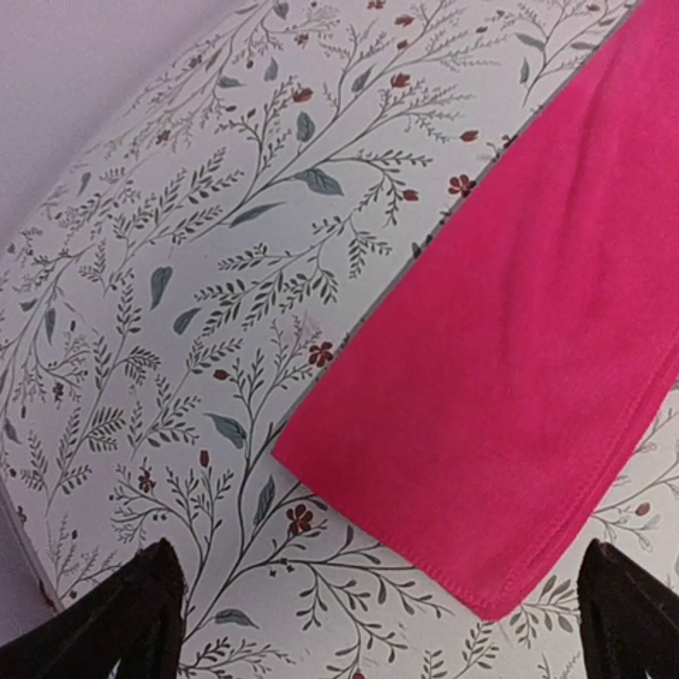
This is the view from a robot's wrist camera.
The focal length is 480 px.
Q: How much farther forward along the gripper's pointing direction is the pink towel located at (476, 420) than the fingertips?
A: The forward distance from the fingertips along the gripper's axis to the pink towel located at (476, 420) is 12.8 cm.
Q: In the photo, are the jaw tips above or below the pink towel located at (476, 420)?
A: In the photo, the jaw tips are below the pink towel located at (476, 420).
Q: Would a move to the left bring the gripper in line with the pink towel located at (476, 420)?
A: No
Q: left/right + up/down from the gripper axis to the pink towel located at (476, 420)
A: To line the gripper up with the pink towel located at (476, 420) in its own frame, it should move 4.7 cm right and 5.1 cm down.
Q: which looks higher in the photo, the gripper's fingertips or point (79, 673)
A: The gripper's fingertips are higher in the photo.
